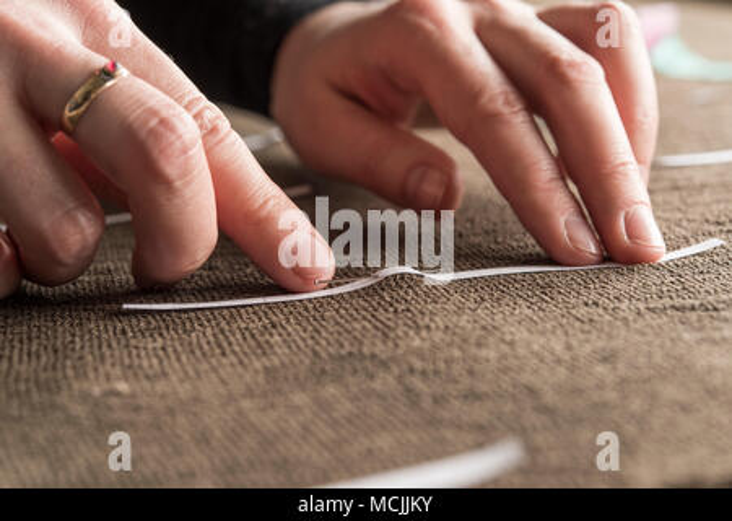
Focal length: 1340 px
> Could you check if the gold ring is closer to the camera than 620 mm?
Yes
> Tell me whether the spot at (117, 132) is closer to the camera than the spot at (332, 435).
No
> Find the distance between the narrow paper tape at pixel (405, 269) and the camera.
Maybe 315 mm.
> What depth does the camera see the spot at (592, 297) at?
301 mm, roughly.
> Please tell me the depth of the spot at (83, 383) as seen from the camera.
Maybe 270 mm.
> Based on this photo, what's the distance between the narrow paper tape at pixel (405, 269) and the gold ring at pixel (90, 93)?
83 mm
